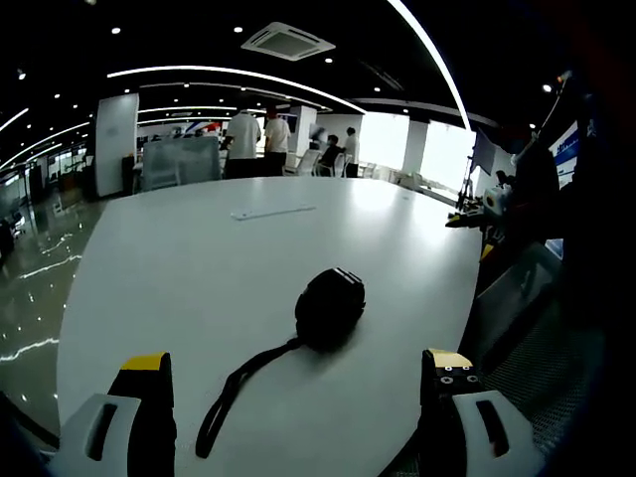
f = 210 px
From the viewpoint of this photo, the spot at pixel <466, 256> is 564 millimeters away.
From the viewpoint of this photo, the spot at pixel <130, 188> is 2061 millimeters away.
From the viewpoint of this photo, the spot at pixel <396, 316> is 303 millimeters away.
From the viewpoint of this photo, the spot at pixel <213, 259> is 377 millimeters away.
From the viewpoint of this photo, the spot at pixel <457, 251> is 588 millimeters away.
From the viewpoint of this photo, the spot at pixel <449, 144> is 4071 millimeters away.
